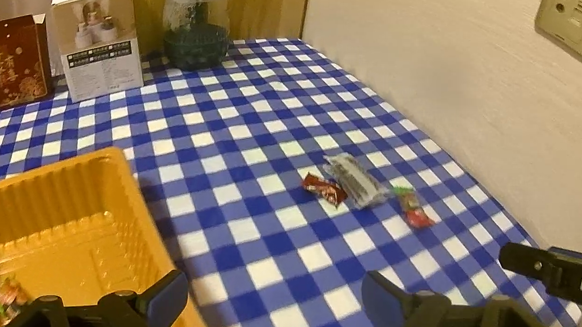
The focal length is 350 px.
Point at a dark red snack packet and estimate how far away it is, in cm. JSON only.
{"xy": [314, 184], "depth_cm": 40.1}
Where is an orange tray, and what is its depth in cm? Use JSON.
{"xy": [69, 227], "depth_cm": 33.2}
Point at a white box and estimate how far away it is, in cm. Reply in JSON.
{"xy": [94, 16], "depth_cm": 42.9}
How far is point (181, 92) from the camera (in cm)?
54.8
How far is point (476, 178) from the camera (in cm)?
46.4
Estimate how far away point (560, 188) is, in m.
0.334
